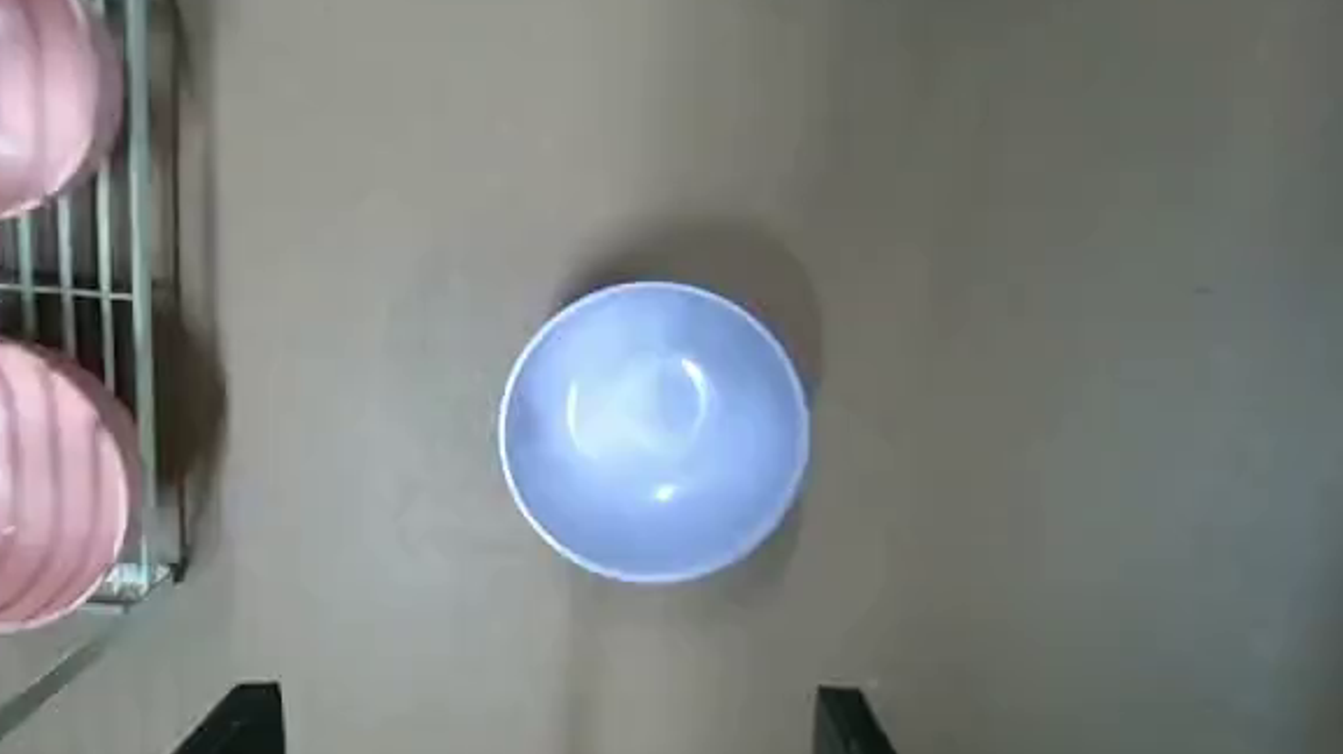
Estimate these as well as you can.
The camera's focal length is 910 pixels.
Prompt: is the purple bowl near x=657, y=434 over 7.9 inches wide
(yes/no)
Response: no

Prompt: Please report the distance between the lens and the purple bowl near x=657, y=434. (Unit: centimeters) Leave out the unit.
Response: 44

